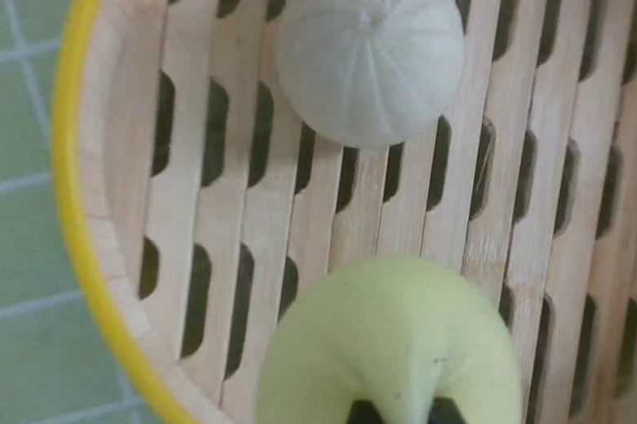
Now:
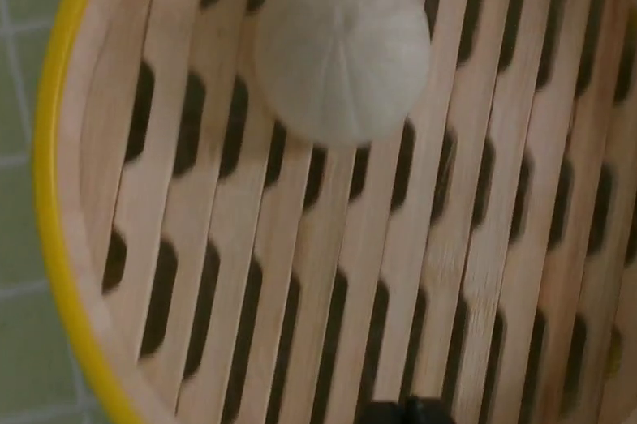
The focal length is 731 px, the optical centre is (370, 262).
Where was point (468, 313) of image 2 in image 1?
[513, 302]
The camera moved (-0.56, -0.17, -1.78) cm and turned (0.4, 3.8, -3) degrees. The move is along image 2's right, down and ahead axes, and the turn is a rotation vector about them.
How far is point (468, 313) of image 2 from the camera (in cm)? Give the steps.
Same point in image 1: (513, 302)
Lens distortion: small
With the camera's turn undone = (513, 302) rotated by (-0.4, -3.8, 3) degrees = (461, 313)
Shift in x = 461 - 468 = -7 px, too small to triangulate
Depth by eye ~ 24.3 cm
